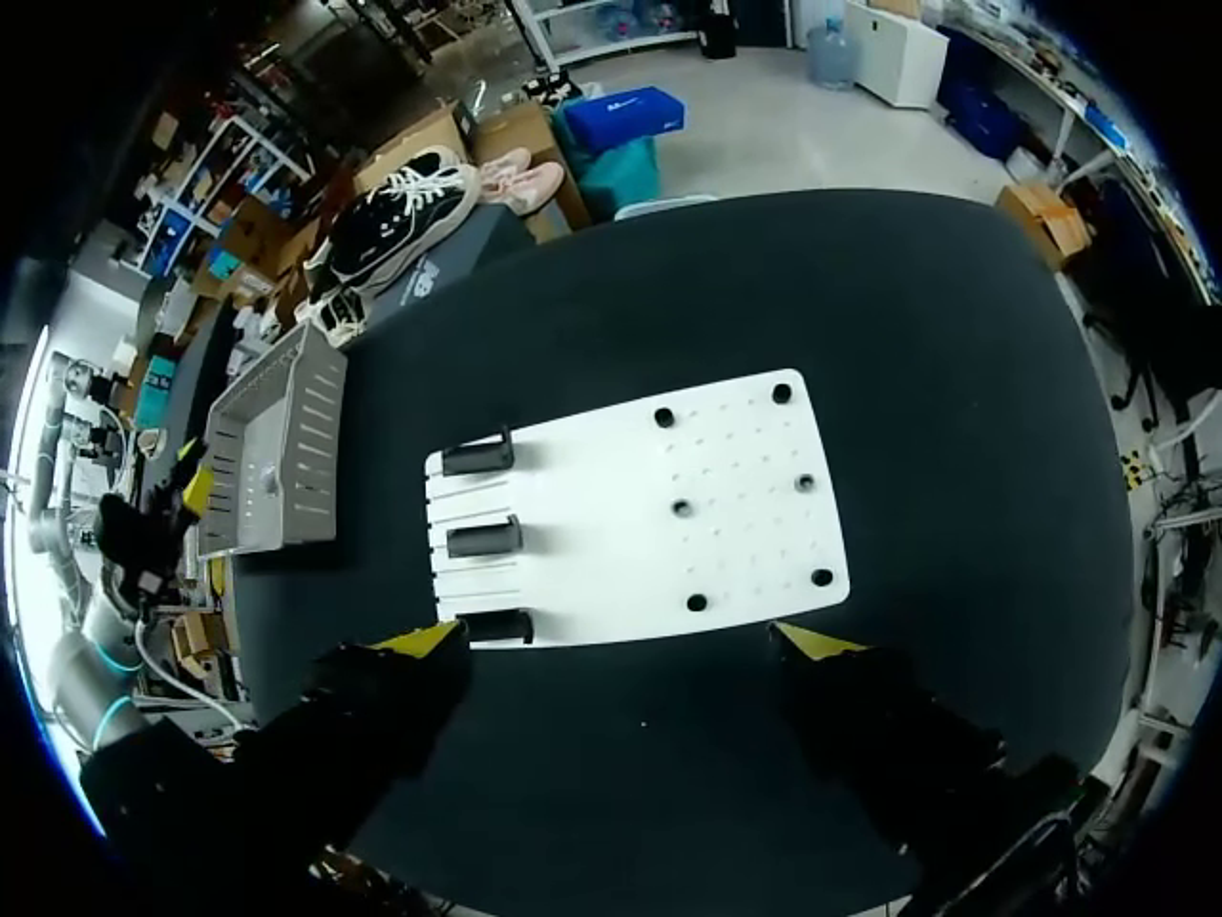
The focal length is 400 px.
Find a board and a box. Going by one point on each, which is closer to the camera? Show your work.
Board: at (747, 553), depth ≈ 24.0 cm
Box: at (289, 447), depth ≈ 29.0 cm
Compare the depths: 24.0 < 29.0
Closer to the camera: board
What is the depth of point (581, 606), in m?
0.26
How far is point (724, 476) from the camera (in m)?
0.25
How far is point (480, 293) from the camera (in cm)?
34.4
